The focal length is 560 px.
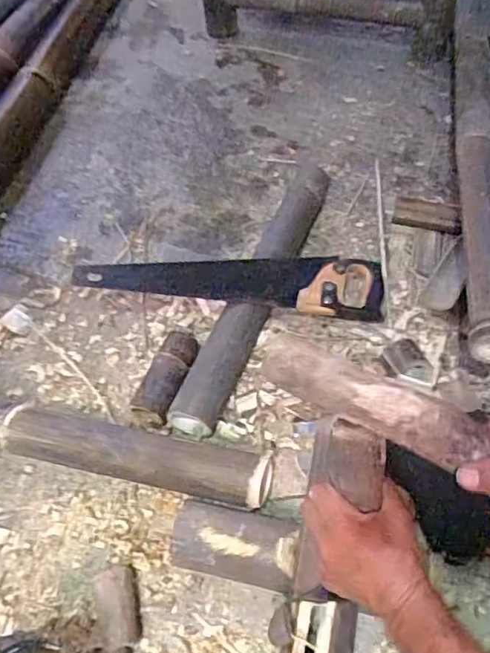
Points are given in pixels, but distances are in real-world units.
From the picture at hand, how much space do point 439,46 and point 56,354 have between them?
1.12m

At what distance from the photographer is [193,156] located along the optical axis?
1.15 meters

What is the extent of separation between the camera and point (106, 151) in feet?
3.82

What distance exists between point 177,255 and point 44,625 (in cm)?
59.3

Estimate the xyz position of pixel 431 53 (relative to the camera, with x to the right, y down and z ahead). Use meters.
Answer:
(0.444, -0.634, 1.309)

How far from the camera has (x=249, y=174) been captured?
3.586 feet

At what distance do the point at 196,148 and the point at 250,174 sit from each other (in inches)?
5.55

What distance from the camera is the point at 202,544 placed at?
616 millimetres

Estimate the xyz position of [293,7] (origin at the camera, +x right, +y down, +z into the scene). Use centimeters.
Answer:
(12.1, -73.1, 133.2)

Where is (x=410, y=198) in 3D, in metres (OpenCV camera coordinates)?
(0.304, -0.228, 0.995)

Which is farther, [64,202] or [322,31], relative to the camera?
[322,31]

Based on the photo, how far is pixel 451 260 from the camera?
918 mm

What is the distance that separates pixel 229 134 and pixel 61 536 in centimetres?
83.3

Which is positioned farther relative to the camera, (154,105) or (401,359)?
(154,105)

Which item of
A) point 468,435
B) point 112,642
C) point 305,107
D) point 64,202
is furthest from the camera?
point 305,107

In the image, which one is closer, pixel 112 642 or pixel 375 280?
pixel 112 642

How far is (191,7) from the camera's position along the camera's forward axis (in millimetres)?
1479

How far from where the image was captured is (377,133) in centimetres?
114.8

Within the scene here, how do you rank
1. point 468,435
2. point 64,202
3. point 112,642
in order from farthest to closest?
point 64,202 → point 112,642 → point 468,435

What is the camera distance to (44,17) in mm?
1404

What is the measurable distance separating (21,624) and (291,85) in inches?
44.75

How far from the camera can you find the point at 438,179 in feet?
3.44

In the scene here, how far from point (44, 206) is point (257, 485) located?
707 millimetres
